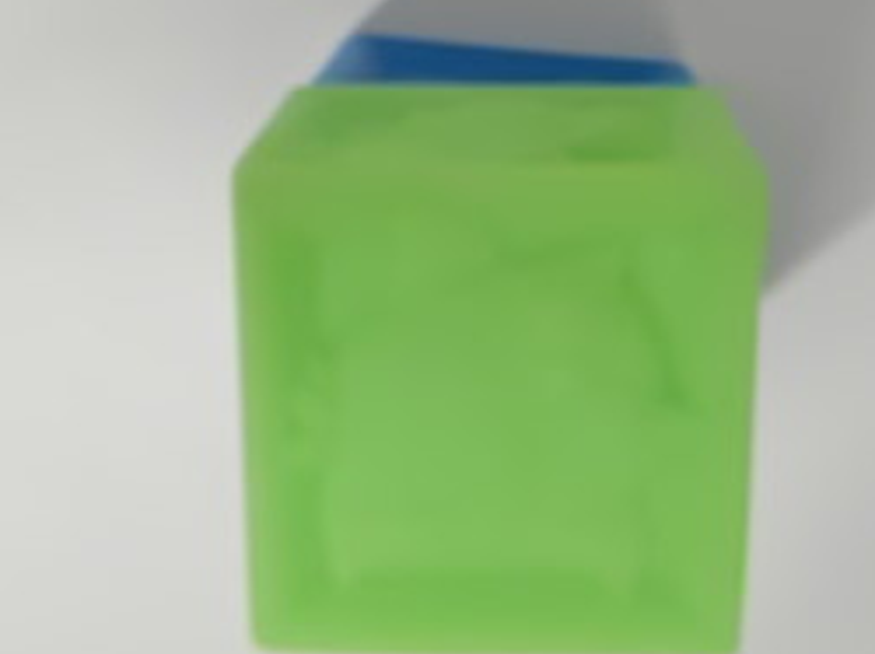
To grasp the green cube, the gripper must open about 5.2 cm.
